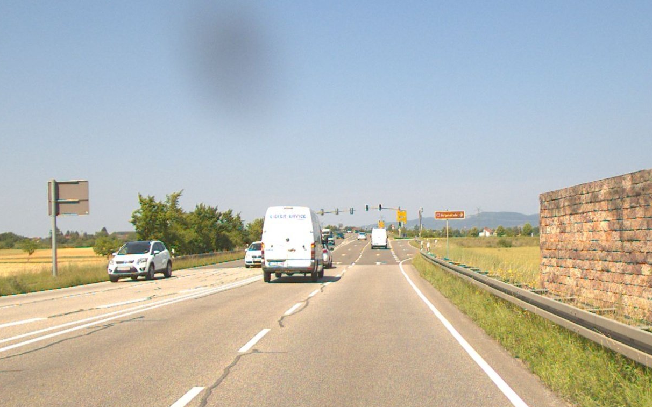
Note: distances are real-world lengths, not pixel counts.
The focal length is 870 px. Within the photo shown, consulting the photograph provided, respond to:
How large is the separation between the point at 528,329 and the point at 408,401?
4998mm

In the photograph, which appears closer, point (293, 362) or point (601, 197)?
point (293, 362)

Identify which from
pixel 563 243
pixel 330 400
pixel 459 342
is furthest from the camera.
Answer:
pixel 563 243

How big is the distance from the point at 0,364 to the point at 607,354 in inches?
289

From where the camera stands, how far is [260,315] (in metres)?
17.7

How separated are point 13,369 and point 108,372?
1257mm

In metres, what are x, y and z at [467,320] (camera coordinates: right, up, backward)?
(2.72, -2.15, -16.52)

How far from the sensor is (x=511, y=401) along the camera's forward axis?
8.12m

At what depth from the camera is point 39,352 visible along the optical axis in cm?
1217

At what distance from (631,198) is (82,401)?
802cm

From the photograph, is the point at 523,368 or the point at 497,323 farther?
the point at 497,323

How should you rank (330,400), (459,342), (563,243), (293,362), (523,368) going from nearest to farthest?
(330,400) < (523,368) < (293,362) < (459,342) < (563,243)

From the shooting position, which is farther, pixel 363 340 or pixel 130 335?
pixel 130 335

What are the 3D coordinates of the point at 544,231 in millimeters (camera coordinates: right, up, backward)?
(4441, -543, -17378)

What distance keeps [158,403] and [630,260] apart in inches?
288

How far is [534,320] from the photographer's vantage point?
1328 cm

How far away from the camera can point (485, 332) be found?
47.2 ft

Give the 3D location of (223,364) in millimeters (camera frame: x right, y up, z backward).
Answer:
(-1263, -1901, -10792)

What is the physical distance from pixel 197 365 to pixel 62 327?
5.63 meters

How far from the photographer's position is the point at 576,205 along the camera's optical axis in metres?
15.1

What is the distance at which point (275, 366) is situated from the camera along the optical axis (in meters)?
10.6

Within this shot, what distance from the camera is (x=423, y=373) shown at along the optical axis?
32.6ft

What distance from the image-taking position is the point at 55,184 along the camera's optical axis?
4895cm
